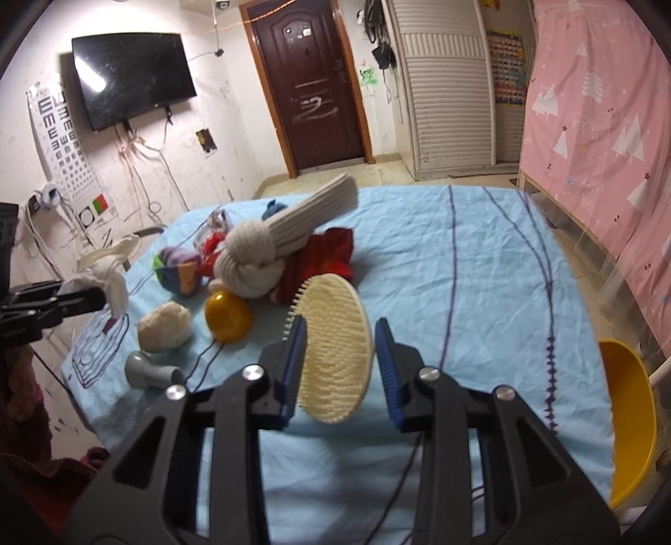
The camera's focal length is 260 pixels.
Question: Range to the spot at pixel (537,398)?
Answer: Looks like 10.1 cm.

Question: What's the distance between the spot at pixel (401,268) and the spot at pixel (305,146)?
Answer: It comes to 259.3 cm.

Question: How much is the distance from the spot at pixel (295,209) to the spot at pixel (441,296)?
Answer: Somewhere around 13.2 cm.

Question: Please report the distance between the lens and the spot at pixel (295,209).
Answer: 20.4 cm, roughly.

